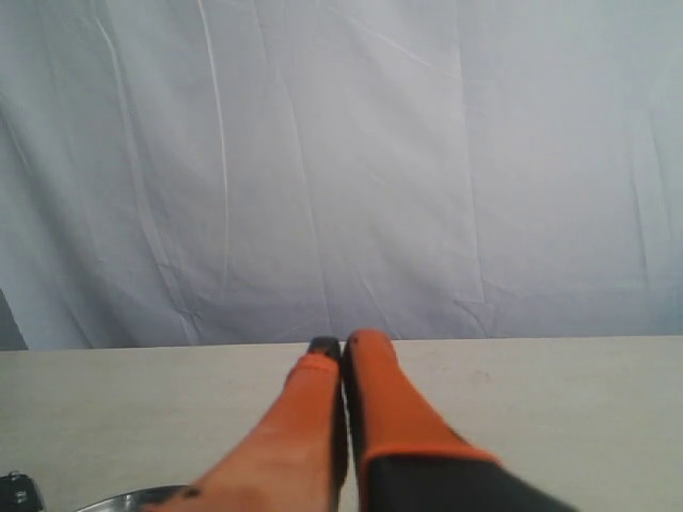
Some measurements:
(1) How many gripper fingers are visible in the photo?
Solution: Two gripper fingers are visible.
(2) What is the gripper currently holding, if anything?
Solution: Nothing; it is empty.
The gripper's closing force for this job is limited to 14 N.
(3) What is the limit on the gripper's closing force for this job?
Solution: 14 N
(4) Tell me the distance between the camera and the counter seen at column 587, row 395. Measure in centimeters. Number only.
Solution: 55.5
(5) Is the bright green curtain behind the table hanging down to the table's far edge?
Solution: The hanging fabric behind the table is pale grey or white rather than green, and it does reach down to the table's far edge.
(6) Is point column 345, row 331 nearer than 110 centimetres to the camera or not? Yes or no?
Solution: Yes.
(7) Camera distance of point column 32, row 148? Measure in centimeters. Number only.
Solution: 83.8
